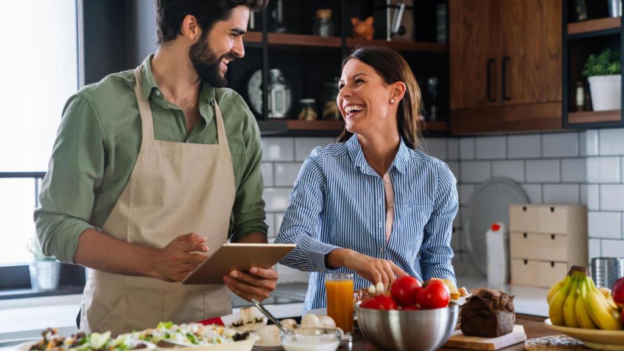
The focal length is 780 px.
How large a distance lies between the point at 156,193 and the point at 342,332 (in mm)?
784

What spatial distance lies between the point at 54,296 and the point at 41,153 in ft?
2.30

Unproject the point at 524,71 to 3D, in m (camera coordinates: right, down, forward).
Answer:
(1.12, -0.55, 4.12)

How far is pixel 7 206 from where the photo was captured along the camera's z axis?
3.85 metres

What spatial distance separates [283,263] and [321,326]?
71cm

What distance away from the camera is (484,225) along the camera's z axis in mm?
4730

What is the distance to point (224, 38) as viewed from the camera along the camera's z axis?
7.67ft

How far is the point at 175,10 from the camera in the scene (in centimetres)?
232

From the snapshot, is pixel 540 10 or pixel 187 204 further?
pixel 540 10

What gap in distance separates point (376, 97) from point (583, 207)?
1950 mm

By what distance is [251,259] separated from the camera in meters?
1.93

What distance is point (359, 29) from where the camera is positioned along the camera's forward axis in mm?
4289

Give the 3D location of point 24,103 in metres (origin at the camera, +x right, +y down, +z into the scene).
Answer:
(-1.41, -0.35, 3.84)

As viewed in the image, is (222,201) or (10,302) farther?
(10,302)

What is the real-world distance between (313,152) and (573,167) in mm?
2188

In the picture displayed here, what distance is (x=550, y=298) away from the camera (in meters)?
1.92

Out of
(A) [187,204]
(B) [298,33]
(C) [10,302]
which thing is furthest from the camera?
(B) [298,33]

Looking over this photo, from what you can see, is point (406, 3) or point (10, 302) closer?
point (10, 302)

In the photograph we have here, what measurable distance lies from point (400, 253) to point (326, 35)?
6.52 ft

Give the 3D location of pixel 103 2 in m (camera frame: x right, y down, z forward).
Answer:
(-1.04, -0.87, 3.93)

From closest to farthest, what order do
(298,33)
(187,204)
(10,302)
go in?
(187,204)
(10,302)
(298,33)

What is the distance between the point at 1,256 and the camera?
152 inches

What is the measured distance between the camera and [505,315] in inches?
77.3
